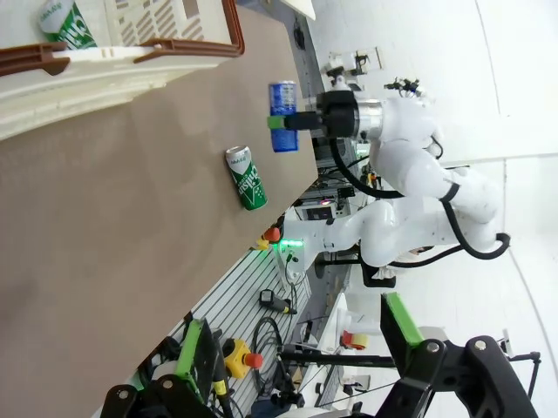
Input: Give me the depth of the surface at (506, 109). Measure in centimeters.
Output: Approx. 330.7 centimeters
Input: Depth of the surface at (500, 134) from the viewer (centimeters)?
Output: Approx. 349.9 centimeters
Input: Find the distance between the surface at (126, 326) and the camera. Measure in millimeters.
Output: Approx. 387 millimeters
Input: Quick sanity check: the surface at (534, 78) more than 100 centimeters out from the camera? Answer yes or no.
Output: Yes
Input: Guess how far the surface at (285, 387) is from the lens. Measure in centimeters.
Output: Approx. 102.3 centimeters
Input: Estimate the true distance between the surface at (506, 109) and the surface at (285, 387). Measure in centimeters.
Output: Approx. 432.4 centimeters
